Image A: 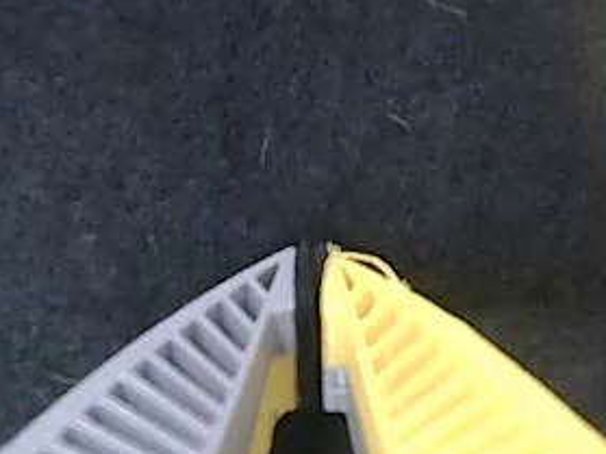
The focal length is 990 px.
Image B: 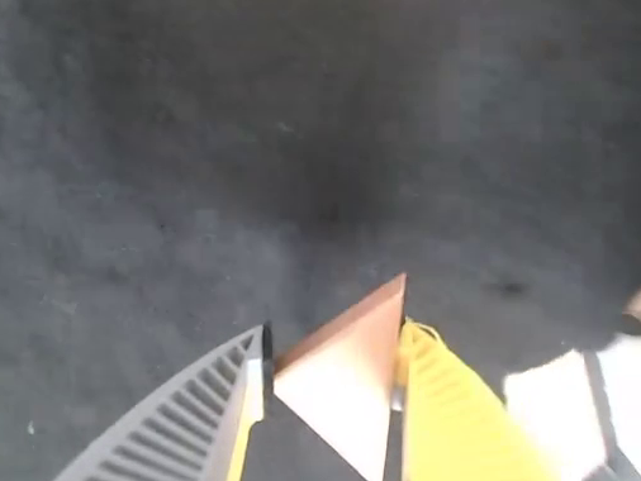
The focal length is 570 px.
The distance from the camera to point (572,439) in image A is 0.095 m.
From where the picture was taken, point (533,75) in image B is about 0.139 m away.
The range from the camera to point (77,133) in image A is 0.135 m.
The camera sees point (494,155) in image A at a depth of 0.131 m.
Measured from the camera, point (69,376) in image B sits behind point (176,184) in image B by 0.021 m.
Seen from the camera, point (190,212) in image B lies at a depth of 0.145 m.
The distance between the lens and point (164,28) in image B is 0.126 m.
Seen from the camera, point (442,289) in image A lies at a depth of 0.135 m.
